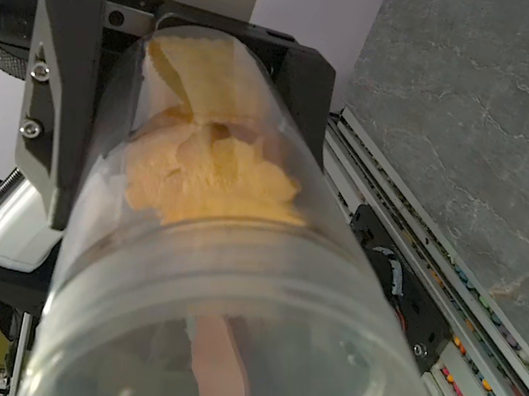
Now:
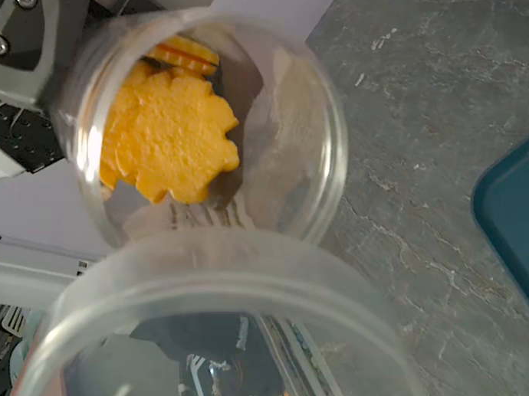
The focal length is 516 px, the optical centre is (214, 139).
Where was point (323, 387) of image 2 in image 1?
moved
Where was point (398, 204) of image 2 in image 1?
out of view
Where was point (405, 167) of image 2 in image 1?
out of view
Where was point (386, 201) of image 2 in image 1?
out of view
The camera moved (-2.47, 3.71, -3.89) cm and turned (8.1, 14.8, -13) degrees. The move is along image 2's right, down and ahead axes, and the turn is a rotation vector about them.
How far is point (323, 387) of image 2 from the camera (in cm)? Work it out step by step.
In image 1: it moved, so can't triangulate
Estimated depth: about 7.5 cm
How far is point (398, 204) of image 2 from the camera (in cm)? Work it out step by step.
In image 1: out of view, so can't triangulate
Estimated depth: about 52.1 cm
